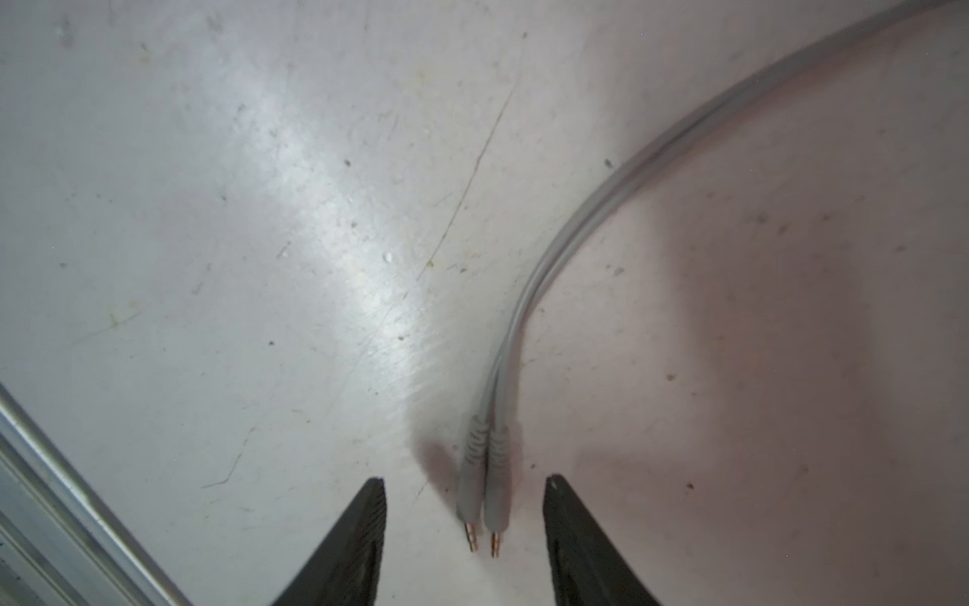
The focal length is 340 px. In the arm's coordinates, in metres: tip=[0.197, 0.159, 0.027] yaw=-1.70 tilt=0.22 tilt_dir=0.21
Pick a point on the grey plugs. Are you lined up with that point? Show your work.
Grey plugs: pixel (484, 487)
Spot straight below the gripper: (464, 457)
Error right in the picture: about 0.007 m
Error up in the picture: about -0.012 m
Picture right, in the arm's axes = (cos(yaw), sin(yaw)) = (cos(-1.70), sin(-1.70)) = (-0.129, -0.992)
Picture up, in the arm's axes = (-sin(yaw), cos(yaw)) = (0.992, -0.129)
Move = error right * picture right + error up * picture up = 0.007 * (-0.129, -0.992) + (-0.012) * (0.992, -0.129) = (-0.013, -0.005) m
Target = tip + move = (0.197, 0.159) + (-0.013, -0.005) = (0.184, 0.154) m
Length of the move = sqrt((-0.013)^2 + (-0.005)^2) = 0.014 m
Lined up (within 0.02 m)? 0.014 < 0.02, so yes
